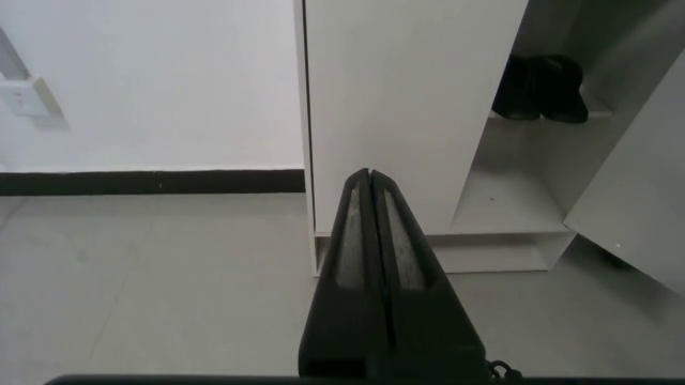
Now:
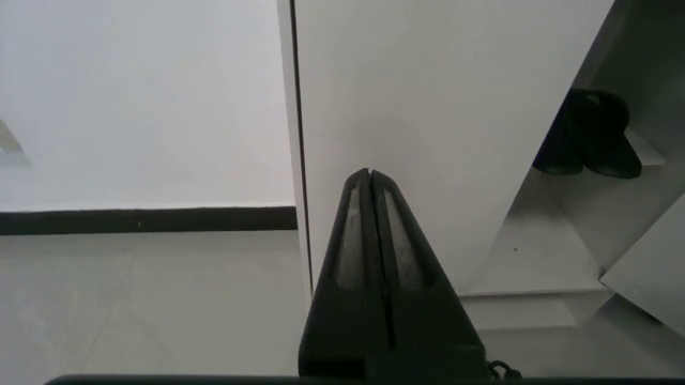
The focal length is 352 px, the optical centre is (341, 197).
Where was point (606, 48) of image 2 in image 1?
[566, 23]
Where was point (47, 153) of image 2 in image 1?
[84, 117]
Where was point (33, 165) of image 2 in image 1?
[71, 128]
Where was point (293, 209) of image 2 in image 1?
[301, 172]
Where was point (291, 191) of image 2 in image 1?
[299, 157]
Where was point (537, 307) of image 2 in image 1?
[512, 252]
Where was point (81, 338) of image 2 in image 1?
[115, 277]
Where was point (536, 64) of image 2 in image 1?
[488, 16]
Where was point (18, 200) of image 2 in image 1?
[55, 162]
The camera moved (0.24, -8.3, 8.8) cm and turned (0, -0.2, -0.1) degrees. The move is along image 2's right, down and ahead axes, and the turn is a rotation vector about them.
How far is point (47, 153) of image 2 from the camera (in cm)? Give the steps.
Match in image 1: (84, 117)
Lens distortion: small
Corrected for the turn = (84, 117) rotated by (0, 0.2, 0.1) degrees = (86, 117)
Parallax in x = 86 − 47 = 39 px
Pixels from centre = 86 − 341 = -255 px
Depth = (focal length × move right − pixels from centre × move ahead) ÷ parallax = (352 × 0.24 − (-255) × 8.8) ÷ 39 = (84.48 − (-2244)) ÷ 39 = 2328.48 ÷ 39 = 59.7 cm
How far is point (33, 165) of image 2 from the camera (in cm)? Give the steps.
Match in image 1: (71, 128)
Lens distortion: small
Corrected for the turn = (71, 128) rotated by (0, 0.2, 0.1) degrees = (73, 128)
Parallax in x = 73 − 33 = 40 px
Pixels from centre = 73 − 341 = -268 px
Depth = (focal length × move right − pixels from centre × move ahead) ÷ parallax = (352 × 0.24 − (-268) × 8.8) ÷ 40 = (84.48 − (-2358.4)) ÷ 40 = 2442.88 ÷ 40 = 61.1 cm
